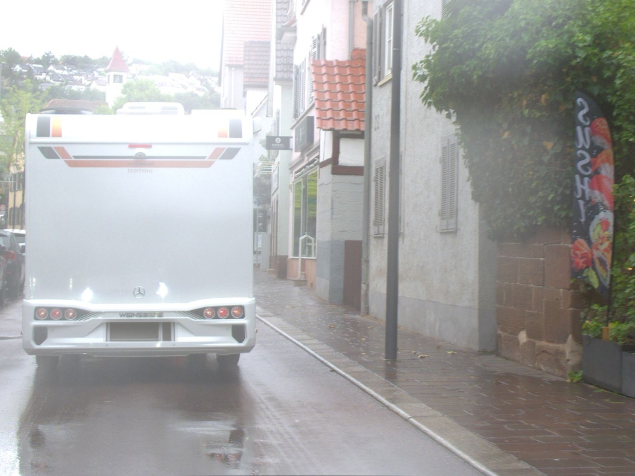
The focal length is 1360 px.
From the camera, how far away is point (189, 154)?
12.9 meters

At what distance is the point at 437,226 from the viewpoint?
18.9 m

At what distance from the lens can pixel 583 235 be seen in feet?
42.8

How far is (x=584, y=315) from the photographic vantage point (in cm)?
1317

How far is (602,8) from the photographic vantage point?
1281 cm

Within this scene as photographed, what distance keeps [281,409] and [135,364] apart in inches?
56.5

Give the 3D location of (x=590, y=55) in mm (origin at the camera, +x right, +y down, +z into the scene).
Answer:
(2493, -1660, 12473)

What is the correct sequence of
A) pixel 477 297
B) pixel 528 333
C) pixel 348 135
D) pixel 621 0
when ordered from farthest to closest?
pixel 348 135
pixel 477 297
pixel 528 333
pixel 621 0

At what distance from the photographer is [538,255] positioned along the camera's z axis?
14.4 m

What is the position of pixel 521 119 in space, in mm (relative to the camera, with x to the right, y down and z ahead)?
(2012, -1154, 13425)

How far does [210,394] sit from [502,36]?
4.87 m

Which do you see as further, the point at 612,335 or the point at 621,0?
the point at 621,0

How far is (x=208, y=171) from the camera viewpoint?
42.3ft

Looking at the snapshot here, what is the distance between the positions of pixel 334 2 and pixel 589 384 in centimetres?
2096

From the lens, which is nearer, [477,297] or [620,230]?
[620,230]

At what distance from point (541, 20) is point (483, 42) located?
1.01 meters

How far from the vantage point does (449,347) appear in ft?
57.1

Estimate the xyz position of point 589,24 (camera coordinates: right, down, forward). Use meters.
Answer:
(2.54, -1.98, 12.76)

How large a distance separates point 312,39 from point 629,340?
27409 mm

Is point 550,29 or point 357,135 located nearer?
point 550,29

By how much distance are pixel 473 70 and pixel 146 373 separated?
4456 millimetres

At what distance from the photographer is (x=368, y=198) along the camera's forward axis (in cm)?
2806

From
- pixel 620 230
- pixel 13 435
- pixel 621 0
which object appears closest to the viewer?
pixel 13 435
